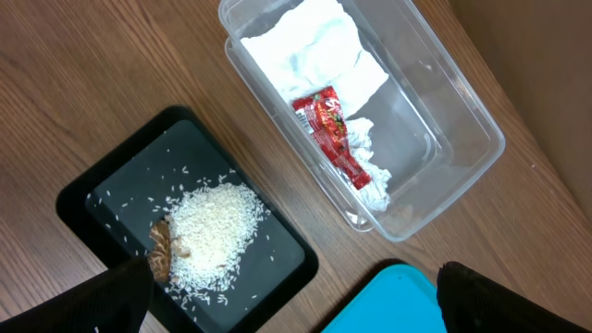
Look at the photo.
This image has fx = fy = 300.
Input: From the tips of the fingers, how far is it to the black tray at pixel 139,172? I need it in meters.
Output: Approx. 0.346 metres.
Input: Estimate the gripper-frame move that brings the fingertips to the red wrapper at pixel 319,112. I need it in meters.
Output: 0.027 metres right / 0.031 metres down / 0.298 metres forward.
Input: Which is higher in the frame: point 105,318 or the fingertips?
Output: The fingertips.
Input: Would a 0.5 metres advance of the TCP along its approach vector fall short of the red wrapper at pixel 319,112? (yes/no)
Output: No.
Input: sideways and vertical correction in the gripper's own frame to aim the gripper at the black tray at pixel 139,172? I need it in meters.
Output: 0.200 metres left / 0.099 metres down.
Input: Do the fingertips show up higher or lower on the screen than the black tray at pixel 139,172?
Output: Lower.
